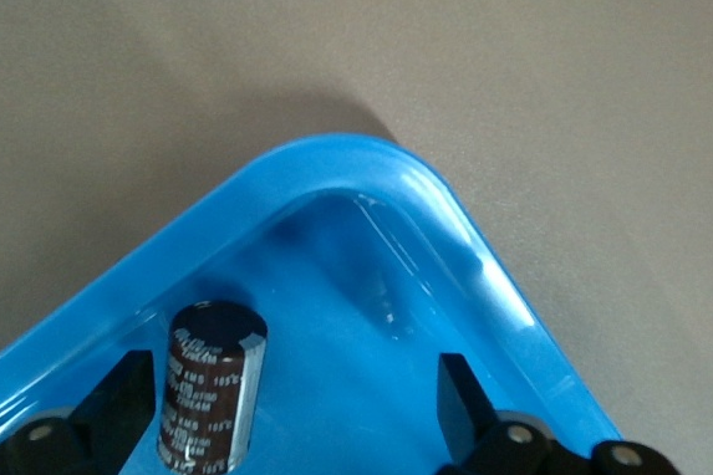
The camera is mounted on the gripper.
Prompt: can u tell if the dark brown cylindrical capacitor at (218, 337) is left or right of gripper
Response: left

